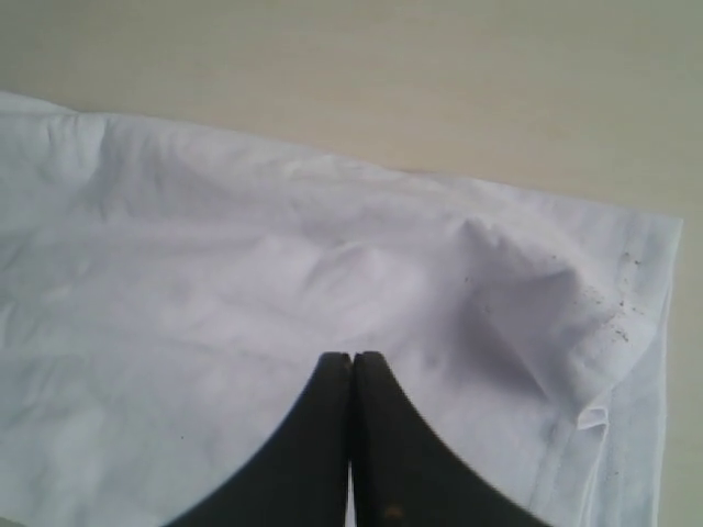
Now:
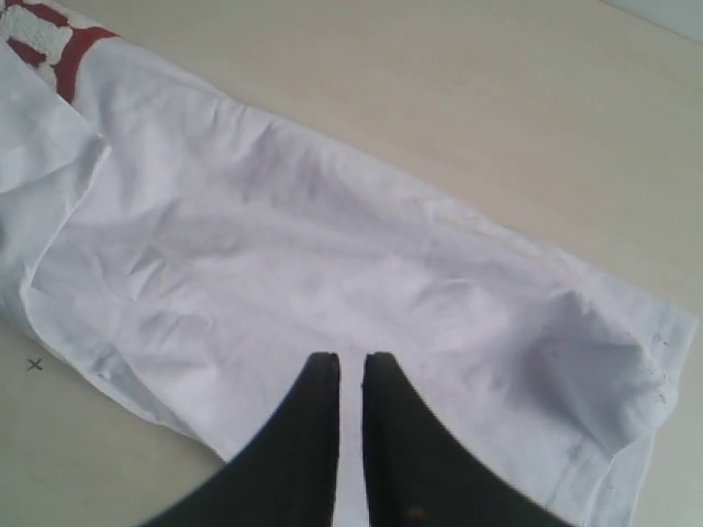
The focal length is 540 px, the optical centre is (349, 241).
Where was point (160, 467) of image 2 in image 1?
out of view
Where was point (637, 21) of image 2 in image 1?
out of view
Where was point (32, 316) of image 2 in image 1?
out of view
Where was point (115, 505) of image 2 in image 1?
out of view
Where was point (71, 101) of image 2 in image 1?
out of view
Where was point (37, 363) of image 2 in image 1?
out of view
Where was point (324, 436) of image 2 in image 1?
on the gripper
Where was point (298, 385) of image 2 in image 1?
on the gripper
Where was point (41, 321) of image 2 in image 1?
out of view
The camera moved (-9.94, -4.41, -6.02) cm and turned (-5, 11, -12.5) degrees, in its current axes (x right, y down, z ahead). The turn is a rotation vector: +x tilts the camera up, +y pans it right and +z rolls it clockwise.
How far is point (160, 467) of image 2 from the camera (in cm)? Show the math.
Match in image 1: out of view, so can't triangulate
Estimated depth ~ 31.8 cm
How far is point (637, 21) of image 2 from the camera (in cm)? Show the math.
Match in image 1: out of view, so can't triangulate
Estimated depth ~ 38.4 cm
